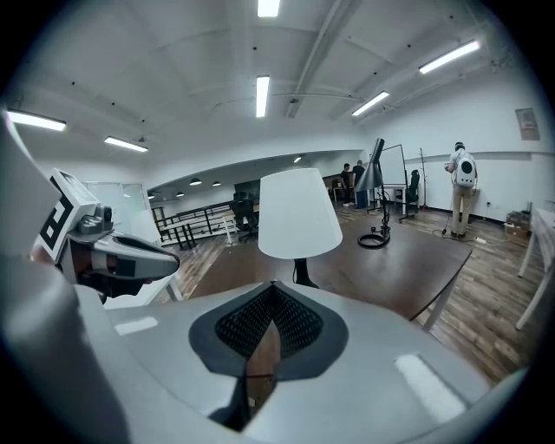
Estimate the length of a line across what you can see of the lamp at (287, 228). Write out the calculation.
Real size ≈ 17.4 cm
Edges: (258, 228), (340, 228)
Size in the image = 340 − 258 = 82 px
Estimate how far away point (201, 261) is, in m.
2.31
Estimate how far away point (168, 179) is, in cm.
326.9
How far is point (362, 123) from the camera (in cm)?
343.1
